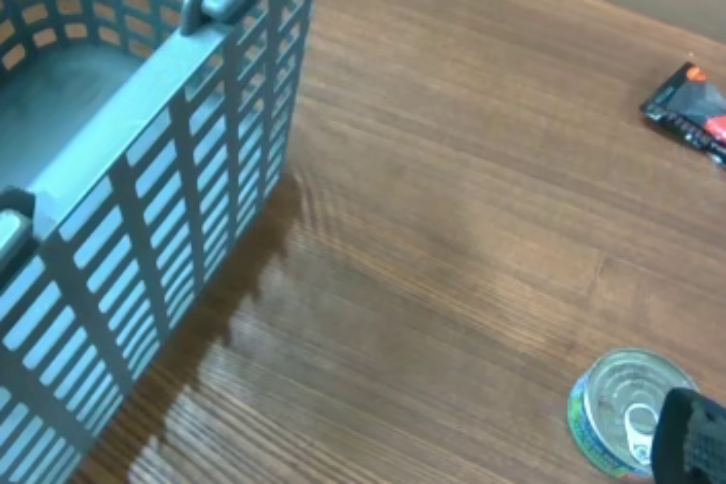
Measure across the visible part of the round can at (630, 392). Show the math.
Real size ≈ 7.8 cm
Edge pixels: (595, 465), (651, 352)
Size in pixels = √((651 − 595)² + (465 − 352)²) = 126 px
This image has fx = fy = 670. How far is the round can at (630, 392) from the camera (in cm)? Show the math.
Distance from the camera = focal length × real size / size in pixels = 670 × 7.8 / 126 = 41.5 cm
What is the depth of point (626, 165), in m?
0.542
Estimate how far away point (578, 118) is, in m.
0.568
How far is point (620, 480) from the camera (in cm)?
40.7
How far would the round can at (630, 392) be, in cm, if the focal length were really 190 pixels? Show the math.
Distance from the camera = focal length × real size / size in pixels = 190 × 7.8 / 126 = 11.8 cm
